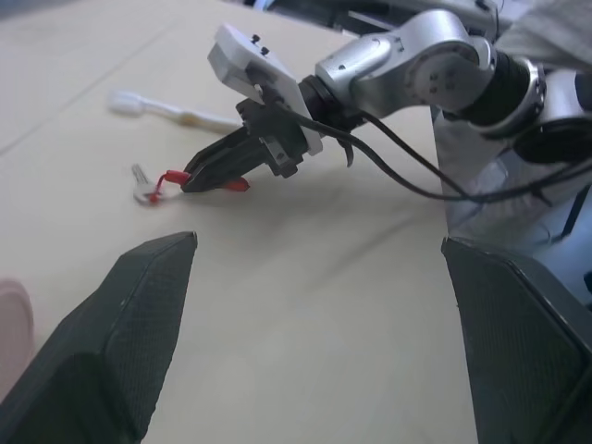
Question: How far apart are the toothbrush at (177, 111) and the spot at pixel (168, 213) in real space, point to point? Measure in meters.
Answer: My estimate is 0.143 meters.

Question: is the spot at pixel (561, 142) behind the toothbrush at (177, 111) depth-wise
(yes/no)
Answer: no

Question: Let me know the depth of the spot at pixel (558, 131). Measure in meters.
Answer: The depth is 0.300 meters.

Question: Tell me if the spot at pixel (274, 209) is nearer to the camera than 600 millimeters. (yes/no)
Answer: yes

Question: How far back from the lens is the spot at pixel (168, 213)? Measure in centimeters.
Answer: Approximately 29.6 centimeters.

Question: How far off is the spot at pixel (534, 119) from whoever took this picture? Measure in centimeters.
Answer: Maybe 30.6 centimeters.

